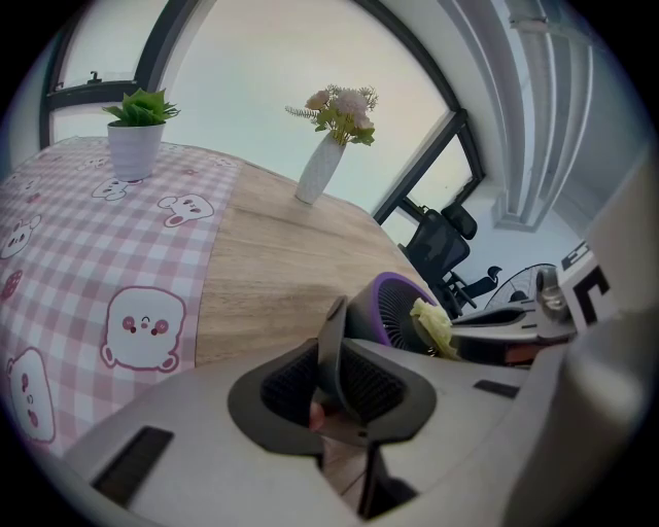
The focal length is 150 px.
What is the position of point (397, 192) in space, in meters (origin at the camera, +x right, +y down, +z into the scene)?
(0.552, -0.557, 1.106)

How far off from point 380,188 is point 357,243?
37.70 inches

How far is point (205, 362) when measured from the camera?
0.094 meters

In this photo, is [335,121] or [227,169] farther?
[227,169]

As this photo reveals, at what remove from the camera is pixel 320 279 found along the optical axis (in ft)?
0.778

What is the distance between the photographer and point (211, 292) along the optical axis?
5.33 inches

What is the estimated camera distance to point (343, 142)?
323 mm

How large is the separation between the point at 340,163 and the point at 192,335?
1073 mm

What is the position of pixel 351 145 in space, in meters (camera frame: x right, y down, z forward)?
(0.146, -0.730, 0.822)

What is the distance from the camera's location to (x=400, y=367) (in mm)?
64

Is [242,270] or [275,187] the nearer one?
[242,270]

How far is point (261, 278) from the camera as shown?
182mm

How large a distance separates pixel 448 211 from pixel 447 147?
552mm

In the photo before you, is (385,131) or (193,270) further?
(385,131)

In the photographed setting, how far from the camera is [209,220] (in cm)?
19.3

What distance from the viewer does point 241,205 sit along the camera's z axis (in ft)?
0.844

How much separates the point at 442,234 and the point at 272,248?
131.7 cm
